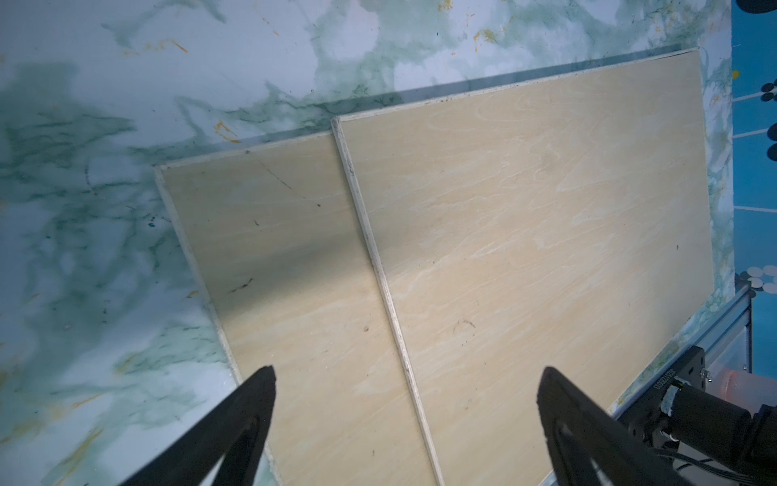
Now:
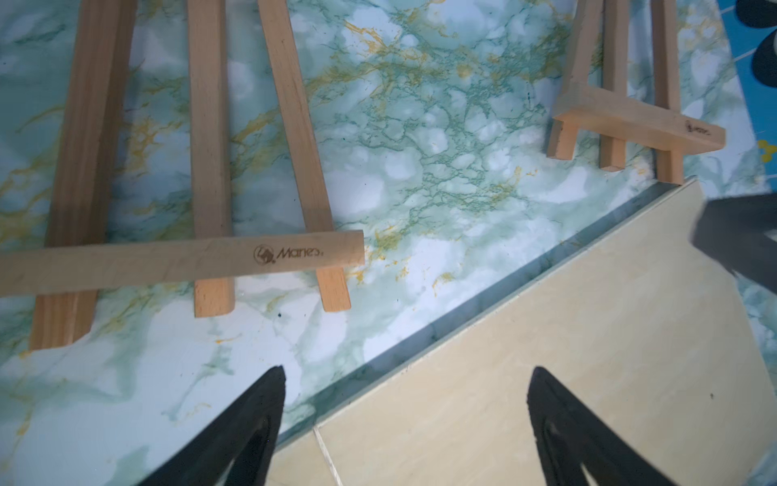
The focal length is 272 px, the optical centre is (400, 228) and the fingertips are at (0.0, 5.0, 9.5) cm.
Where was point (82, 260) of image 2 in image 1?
out of view
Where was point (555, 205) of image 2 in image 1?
[591, 18]
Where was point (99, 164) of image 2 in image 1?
out of view
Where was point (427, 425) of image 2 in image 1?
[462, 169]
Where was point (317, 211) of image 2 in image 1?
out of view
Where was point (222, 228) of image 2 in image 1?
out of view
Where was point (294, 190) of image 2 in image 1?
out of view
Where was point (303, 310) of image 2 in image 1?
out of view
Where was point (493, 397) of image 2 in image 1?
[523, 169]
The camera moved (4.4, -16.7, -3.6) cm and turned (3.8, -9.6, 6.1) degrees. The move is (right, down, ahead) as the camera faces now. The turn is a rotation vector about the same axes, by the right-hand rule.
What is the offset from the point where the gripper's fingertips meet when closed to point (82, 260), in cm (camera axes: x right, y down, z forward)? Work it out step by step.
In image 1: out of view, so can't triangulate
Depth ≈ 13.5 cm
Right of the camera = (x - centre x) · depth / focal length = (82 - 400) · 13.5 / 272 = -15.8 cm
Down from the camera = (y - centre y) · depth / focal length = (260 - 228) · 13.5 / 272 = 1.6 cm
Offset = (right, down, depth) - fingertips = (-15.8, 1.6, 13.5) - (0.0, 5.0, 9.5) = (-15.8, -3.4, 4.0) cm
Between the fingers? no
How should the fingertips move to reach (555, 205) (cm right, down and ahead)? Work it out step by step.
In image 1: (591, 18)
Lens distortion: small
Without the rotation = (591, 18) rotated by (-3.8, 9.6, -6.1) degrees = (629, -3)
Disparity in y = -3 - 205 = -208 px
Pixels from centre = -3 - 228 = -231 px
Depth = (focal length · move down - pixels from centre · move ahead) / disparity = (272 · (-16.7) - (-231) · (-3.6)) / (-208) = (-4542.4 - 831.6) / (-208) = -5374 / (-208) = 25.8 cm
Right of the camera ≈ 14.5 cm
Down from the camera ≈ -2.0 cm
Offset = (right, down, depth) - fingertips = (14.5, -2.0, 25.8) - (0.0, 5.0, 9.5) = (14.5, -7.0, 16.3) cm
Between the fingers? no
